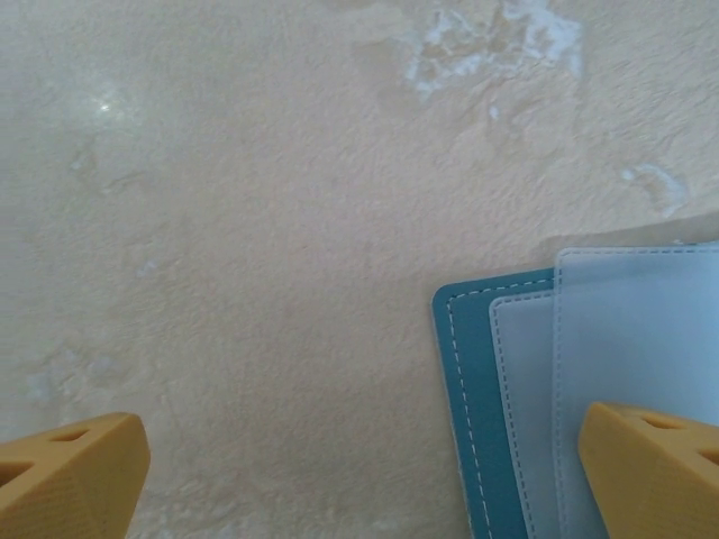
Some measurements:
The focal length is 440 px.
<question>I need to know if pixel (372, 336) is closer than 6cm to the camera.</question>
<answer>no</answer>
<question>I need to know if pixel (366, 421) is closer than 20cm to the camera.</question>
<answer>yes</answer>
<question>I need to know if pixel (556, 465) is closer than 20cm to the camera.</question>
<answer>yes</answer>
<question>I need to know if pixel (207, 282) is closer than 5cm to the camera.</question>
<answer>no</answer>
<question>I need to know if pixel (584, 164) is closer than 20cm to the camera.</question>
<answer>yes</answer>
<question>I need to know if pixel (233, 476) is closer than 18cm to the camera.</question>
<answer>yes</answer>
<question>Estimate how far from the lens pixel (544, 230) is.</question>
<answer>10.1cm</answer>
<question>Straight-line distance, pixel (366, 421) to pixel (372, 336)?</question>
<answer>2.0cm</answer>
